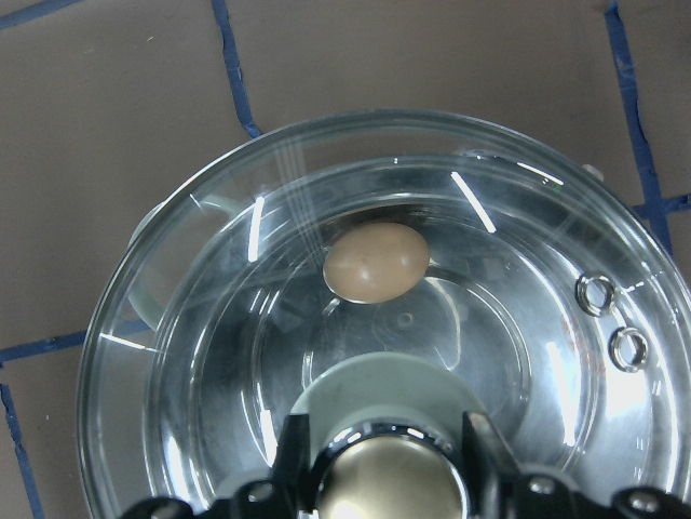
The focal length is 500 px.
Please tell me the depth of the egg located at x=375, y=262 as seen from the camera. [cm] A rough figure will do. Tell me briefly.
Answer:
From where the picture was taken, the egg located at x=375, y=262 is about 26 cm away.
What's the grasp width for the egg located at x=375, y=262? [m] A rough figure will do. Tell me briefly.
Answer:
Side to side, the width of the egg located at x=375, y=262 is about 0.06 m.
